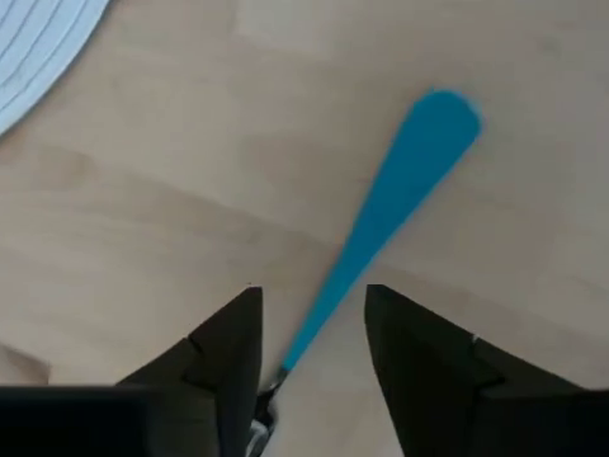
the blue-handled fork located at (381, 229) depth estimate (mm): 125
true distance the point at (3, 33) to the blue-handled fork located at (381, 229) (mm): 122
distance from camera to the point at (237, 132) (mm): 117
